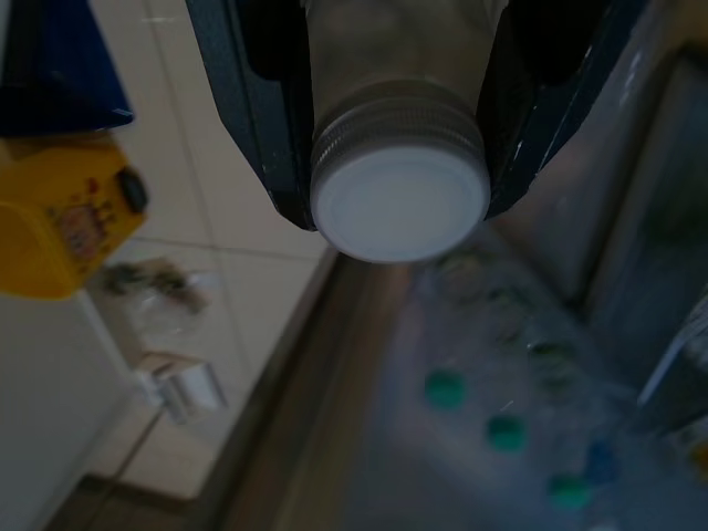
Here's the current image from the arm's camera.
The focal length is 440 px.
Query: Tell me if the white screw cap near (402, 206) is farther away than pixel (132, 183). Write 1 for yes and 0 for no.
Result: 0
